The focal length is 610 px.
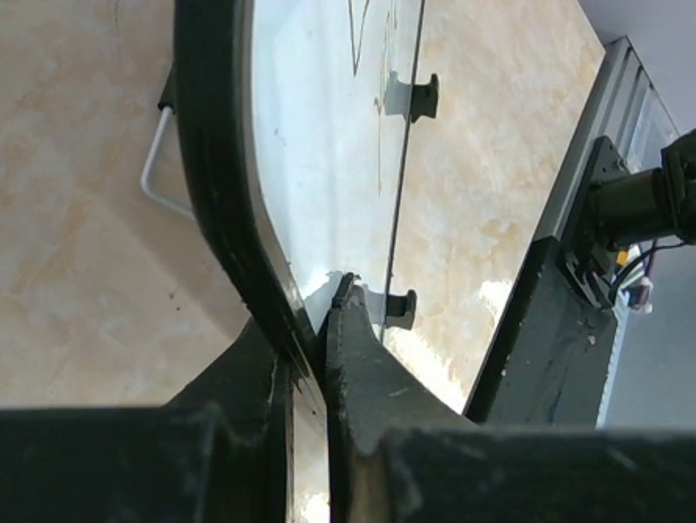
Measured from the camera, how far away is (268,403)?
81mm

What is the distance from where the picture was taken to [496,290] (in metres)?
0.460

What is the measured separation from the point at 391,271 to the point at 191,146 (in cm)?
31.5

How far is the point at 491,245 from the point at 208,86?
1.372 ft

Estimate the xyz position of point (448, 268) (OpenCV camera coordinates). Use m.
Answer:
(0.067, 0.004, 0.422)

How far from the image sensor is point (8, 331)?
22.2 centimetres

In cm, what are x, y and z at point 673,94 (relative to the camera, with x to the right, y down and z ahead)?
(42.0, -21.6, 80.0)

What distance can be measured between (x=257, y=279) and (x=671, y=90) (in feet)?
2.826

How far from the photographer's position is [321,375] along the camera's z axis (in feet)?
0.336

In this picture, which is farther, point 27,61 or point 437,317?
point 437,317

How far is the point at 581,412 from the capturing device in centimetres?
49.5

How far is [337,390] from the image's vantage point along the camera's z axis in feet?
0.282

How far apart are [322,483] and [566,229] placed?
20.99 inches

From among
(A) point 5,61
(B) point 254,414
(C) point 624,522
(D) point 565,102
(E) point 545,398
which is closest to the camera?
(C) point 624,522

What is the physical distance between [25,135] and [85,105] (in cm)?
3.1

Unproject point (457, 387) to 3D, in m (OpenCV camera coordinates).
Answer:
(0.070, 0.081, 0.407)

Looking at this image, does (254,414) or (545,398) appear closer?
(254,414)

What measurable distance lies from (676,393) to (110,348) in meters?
0.592

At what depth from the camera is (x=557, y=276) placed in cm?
52.0

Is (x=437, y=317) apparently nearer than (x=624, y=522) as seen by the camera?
No

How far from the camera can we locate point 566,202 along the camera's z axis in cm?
55.7

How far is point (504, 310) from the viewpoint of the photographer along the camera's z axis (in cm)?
46.4

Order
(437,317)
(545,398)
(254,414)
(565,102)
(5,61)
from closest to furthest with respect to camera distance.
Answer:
(254,414) → (5,61) → (437,317) → (545,398) → (565,102)
